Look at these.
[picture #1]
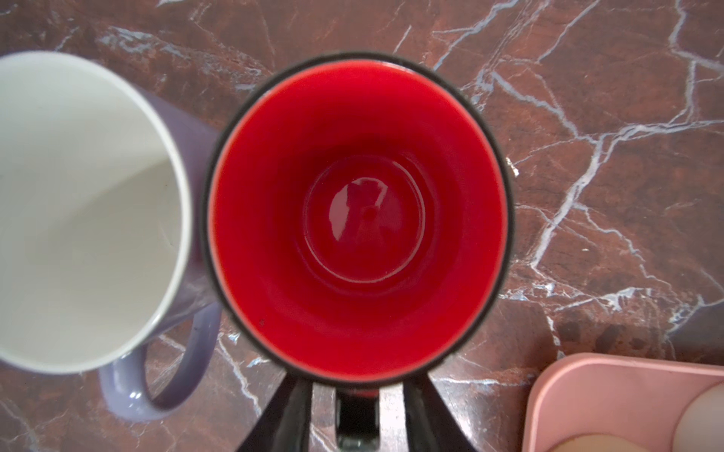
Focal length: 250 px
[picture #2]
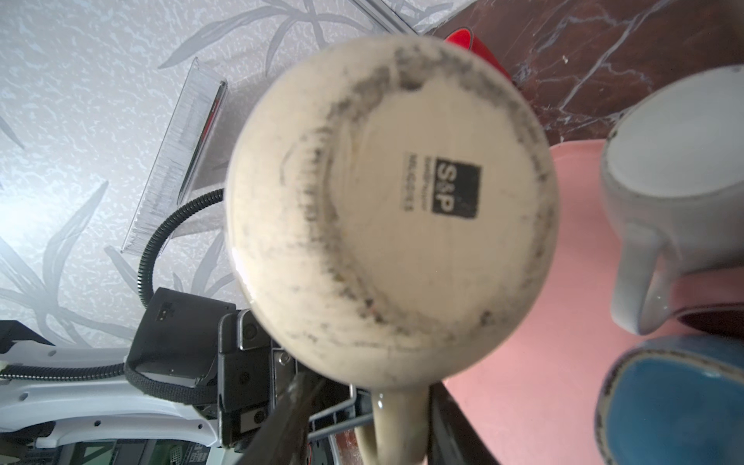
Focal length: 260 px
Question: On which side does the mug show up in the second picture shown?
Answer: right

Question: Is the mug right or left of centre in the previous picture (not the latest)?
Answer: left

